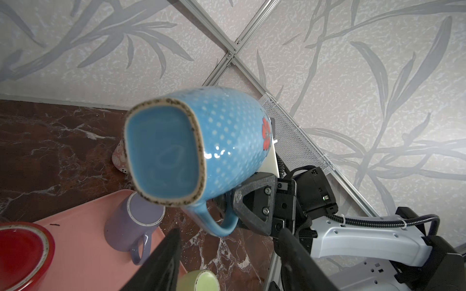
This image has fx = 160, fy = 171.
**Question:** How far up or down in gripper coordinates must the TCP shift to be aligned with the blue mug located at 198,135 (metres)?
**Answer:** 0.057 metres up

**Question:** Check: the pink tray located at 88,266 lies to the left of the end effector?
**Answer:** Yep

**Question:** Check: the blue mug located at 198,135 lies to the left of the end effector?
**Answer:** Yep

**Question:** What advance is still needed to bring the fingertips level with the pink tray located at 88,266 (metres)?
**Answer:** 0.102 metres

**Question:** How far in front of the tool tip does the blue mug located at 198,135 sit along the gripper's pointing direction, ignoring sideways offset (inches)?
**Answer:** 0.3 inches

